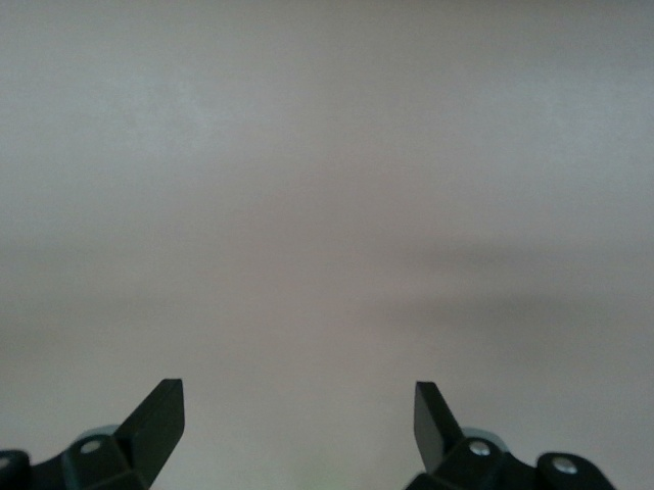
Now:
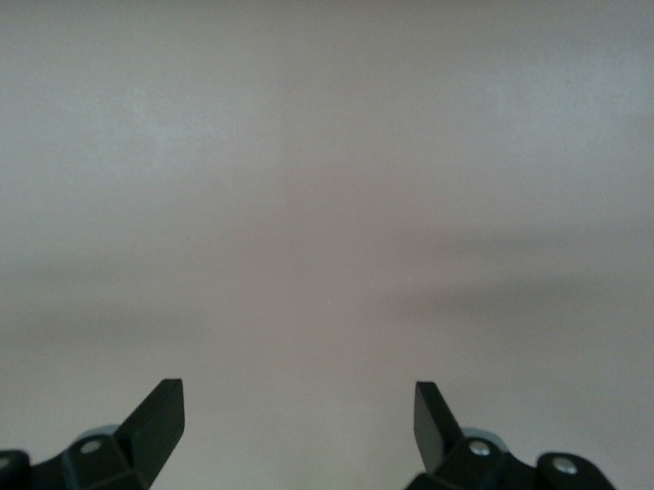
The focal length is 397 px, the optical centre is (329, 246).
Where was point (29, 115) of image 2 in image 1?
[73, 86]
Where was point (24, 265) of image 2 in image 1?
[54, 238]
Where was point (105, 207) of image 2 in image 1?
[142, 185]
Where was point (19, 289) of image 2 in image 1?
[48, 261]
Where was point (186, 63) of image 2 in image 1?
[237, 46]
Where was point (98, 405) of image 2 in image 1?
[116, 384]
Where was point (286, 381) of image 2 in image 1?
[308, 373]
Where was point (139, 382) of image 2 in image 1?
[160, 363]
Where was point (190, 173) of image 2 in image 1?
[231, 157]
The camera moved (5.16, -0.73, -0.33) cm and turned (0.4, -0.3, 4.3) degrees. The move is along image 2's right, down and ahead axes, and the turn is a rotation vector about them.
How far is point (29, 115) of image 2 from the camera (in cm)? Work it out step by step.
Same point in image 1: (73, 86)
Lens distortion: small
With the camera's turn undone = (73, 86) rotated by (-0.4, 0.3, -4.3) degrees = (66, 109)
Parallax in x = 66 - 29 = 37 px
Pixels from centre = 66 - 329 = -263 px
Depth = (focal length * move right - pixels from centre * move ahead) / parallax = (397 * 5.16 - (-263) * (-0.33)) / 37 = (2048.52 - 86.79) / 37 = 1961.73 / 37 = 53.0 cm
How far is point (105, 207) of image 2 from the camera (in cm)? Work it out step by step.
Same point in image 1: (142, 185)
Lens distortion: small
With the camera's turn undone = (142, 185) rotated by (-0.4, 0.3, -4.3) degrees = (141, 202)
Parallax in x = 141 - 105 = 36 px
Pixels from centre = 141 - 329 = -188 px
Depth = (focal length * move right - pixels from centre * move ahead) / parallax = (397 * 5.16 - (-188) * (-0.33)) / 36 = (2048.52 - 62.04) / 36 = 1986.48 / 36 = 55.2 cm
